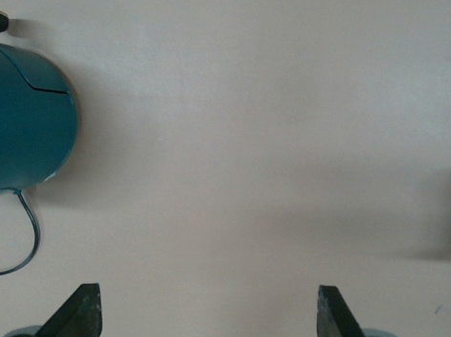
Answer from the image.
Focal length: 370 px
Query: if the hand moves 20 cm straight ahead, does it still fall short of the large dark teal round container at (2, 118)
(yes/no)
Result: yes
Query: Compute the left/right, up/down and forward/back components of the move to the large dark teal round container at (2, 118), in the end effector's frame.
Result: Go 25.4 cm to the left, 9.9 cm up and 26.4 cm forward.
